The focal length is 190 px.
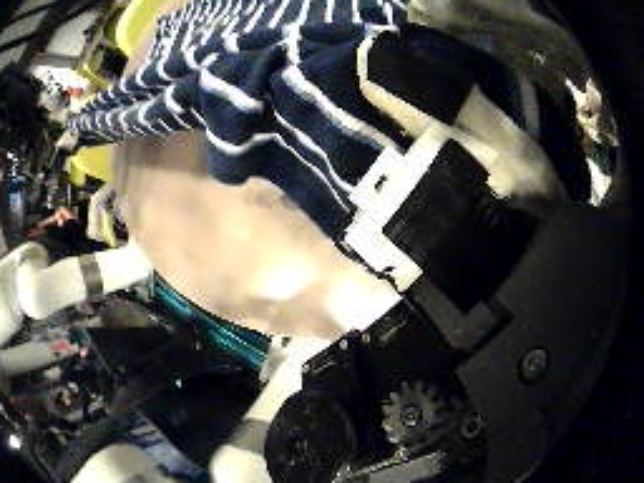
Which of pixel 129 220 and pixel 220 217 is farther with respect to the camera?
pixel 129 220

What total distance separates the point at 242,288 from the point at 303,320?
0.252ft

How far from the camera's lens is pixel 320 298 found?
181 mm

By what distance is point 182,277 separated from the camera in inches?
8.95

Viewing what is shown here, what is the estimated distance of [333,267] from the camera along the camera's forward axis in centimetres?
17.3

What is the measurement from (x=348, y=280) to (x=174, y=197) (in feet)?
0.806

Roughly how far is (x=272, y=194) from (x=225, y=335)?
12.10 inches

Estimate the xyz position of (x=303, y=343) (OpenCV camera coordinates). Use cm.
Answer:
(-2.2, 14.7, 25.7)

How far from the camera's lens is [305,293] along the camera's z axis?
7.24 inches

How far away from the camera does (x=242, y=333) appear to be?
1.020 feet

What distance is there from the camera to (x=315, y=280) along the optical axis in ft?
0.588

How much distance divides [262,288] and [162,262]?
19.5cm

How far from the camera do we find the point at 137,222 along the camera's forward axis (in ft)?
0.793

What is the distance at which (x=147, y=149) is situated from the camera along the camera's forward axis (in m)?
0.208

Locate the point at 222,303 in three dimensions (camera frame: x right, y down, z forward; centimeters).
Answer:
(-12.2, 8.1, 21.4)

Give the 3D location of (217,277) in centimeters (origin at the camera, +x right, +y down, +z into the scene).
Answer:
(-12.6, 4.7, 20.9)

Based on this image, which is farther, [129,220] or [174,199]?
[129,220]

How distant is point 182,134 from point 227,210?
13.7 centimetres

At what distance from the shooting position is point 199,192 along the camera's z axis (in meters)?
0.194

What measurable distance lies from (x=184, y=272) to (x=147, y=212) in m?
0.133
